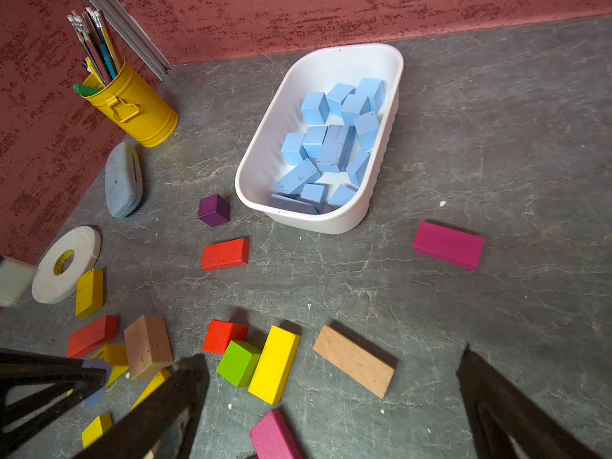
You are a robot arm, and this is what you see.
Question: If someone wrongly assumed the plain wooden block @ (336, 348) and the small blue block @ (315, 109) were equally far from the camera, would they underestimate or overestimate how big the small blue block @ (315, 109) is compared with the plain wooden block @ (336, 348)?
Answer: underestimate

Question: If the camera fired its flash, would the small blue block @ (315, 109) catch less of that light than the plain wooden block @ (336, 348)?
Answer: yes

Question: Treating the image as a 2D array with row 0 at the bottom, is the plain wooden block @ (336, 348) in a lower-numbered row than the small blue block @ (315, 109)?
Answer: yes

